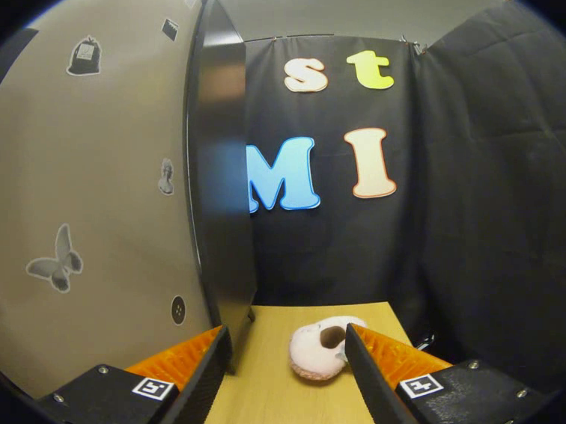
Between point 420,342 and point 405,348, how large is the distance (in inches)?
39.86

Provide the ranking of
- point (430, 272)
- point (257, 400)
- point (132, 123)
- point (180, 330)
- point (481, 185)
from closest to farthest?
point (132, 123), point (180, 330), point (257, 400), point (481, 185), point (430, 272)

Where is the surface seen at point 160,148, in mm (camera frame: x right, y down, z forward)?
(-144, -87, 246)

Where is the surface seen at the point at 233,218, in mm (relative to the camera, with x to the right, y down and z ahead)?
(-102, 15, 480)

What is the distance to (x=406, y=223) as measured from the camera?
79.8cm

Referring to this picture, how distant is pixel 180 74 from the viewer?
266 millimetres

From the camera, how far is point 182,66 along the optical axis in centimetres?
26.6

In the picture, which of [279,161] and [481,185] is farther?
[279,161]

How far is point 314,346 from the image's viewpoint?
396mm

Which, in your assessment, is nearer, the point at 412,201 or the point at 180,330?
the point at 180,330

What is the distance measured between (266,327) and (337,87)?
1.063 m

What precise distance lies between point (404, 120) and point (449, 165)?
0.983 ft

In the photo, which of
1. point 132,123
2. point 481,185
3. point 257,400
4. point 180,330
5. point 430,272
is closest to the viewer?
point 132,123

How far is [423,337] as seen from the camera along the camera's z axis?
2.449 feet

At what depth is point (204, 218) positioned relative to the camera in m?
0.335

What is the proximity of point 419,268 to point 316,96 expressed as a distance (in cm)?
88.9

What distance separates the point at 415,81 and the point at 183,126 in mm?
1090

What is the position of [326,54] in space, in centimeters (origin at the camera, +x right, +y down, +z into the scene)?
(20.5, -88.2, 91.6)

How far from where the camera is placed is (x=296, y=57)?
938mm

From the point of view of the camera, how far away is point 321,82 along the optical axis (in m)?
0.902

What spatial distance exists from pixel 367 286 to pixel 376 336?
758mm

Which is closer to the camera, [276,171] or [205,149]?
[205,149]

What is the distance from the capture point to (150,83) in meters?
0.205
